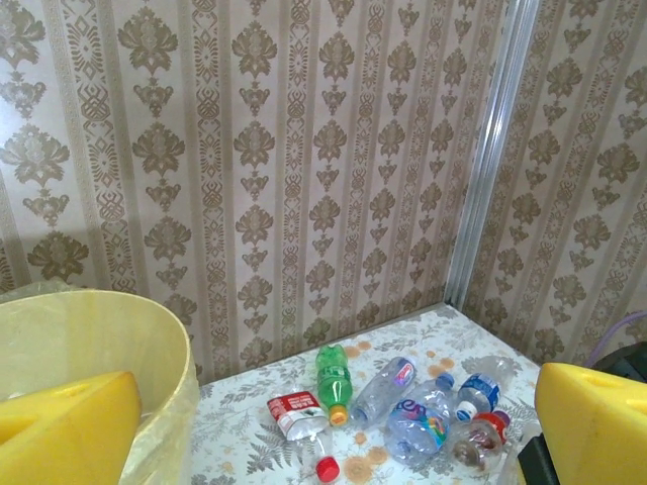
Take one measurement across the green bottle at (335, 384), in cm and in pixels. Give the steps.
Real size ≈ 5.8 cm
Edge pixels: (318, 386), (351, 383)
Size in pixels = √((351 - 318)² + (386 - 383)²) = 33 px
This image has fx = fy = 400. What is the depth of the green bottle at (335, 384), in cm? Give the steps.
Distance from the camera = focal length · real size / size in pixels = 400 · 5.8 / 33 = 70.3 cm
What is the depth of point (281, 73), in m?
0.59
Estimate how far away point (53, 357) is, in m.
0.45
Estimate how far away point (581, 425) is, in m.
0.08
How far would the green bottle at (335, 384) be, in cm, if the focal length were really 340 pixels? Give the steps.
Distance from the camera = focal length · real size / size in pixels = 340 · 5.8 / 33 = 59.8 cm
